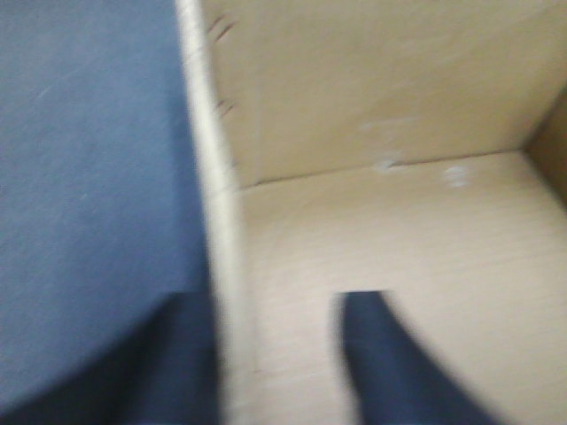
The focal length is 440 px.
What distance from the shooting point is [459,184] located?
361mm

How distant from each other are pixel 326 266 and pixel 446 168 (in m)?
0.142

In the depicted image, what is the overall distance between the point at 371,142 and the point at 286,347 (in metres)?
0.165

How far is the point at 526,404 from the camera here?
0.852 ft

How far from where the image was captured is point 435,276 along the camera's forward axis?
309mm

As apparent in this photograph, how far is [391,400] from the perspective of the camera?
66mm

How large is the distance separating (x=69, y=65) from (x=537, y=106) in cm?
44.4

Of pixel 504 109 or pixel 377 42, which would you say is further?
pixel 504 109

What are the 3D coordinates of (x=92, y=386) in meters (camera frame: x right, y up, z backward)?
(-0.029, -0.031, -0.071)

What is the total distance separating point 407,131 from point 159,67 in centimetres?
27.7

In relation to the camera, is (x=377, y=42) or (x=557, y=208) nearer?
(x=377, y=42)

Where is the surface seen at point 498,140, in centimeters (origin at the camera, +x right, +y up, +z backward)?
(18.8, 4.5, -36.7)

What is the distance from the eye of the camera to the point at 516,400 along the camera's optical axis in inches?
10.30

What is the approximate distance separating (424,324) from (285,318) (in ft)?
0.299

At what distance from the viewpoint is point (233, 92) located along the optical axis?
0.256 metres

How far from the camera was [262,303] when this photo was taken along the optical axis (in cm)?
29.4

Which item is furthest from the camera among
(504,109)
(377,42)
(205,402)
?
(504,109)

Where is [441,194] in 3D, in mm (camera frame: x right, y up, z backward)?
(136, 0, -354)

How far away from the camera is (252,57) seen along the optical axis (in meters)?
0.240

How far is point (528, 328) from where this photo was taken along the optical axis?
287 mm

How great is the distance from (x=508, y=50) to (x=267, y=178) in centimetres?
19.1

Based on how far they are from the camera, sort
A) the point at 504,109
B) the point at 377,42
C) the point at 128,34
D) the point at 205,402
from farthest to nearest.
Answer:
the point at 128,34
the point at 504,109
the point at 377,42
the point at 205,402

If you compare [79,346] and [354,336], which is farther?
[79,346]
